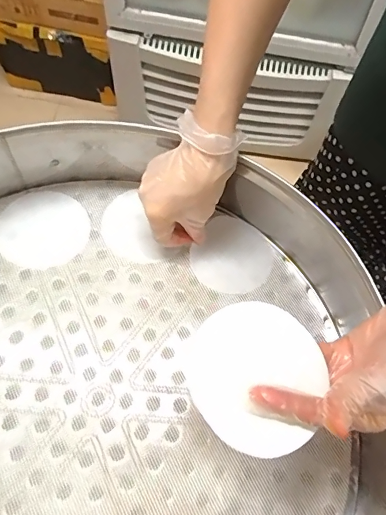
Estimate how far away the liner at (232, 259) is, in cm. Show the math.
Edges: (189, 254), (274, 254)
Real size ~ 9.8 cm
Size in pixels = 274 - 189 = 85 px
Focal length ~ 410 px
Distance from the camera = focal length * real size / size in pixels = 410 * 9.8 / 85 = 47.3 cm
